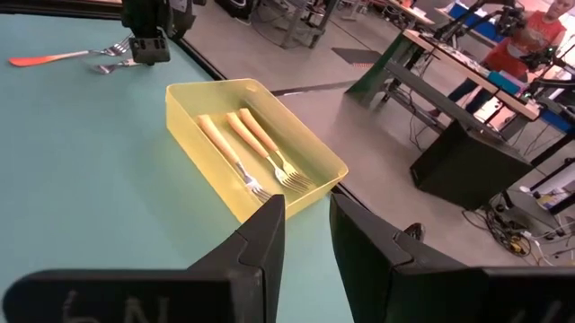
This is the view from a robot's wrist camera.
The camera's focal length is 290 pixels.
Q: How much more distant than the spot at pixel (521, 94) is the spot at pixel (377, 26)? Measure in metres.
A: Relative to the spot at pixel (521, 94), the spot at pixel (377, 26) is further back by 3.4 m.
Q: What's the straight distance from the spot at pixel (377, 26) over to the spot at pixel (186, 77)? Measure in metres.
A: Going straight from the spot at pixel (377, 26) to the spot at pixel (186, 77) covers 6.1 m.
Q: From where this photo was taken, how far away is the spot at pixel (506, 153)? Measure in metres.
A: The spot at pixel (506, 153) lies at roughly 2.1 m from the camera.
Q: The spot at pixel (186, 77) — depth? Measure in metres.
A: From the lens, the spot at pixel (186, 77) is about 0.6 m away.
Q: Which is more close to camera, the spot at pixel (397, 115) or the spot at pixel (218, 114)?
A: When the spot at pixel (397, 115) and the spot at pixel (218, 114) are compared by distance to the camera, the closer is the spot at pixel (218, 114).
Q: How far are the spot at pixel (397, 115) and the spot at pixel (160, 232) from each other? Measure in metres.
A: A straight line from the spot at pixel (397, 115) to the spot at pixel (160, 232) would be 3.3 m long.
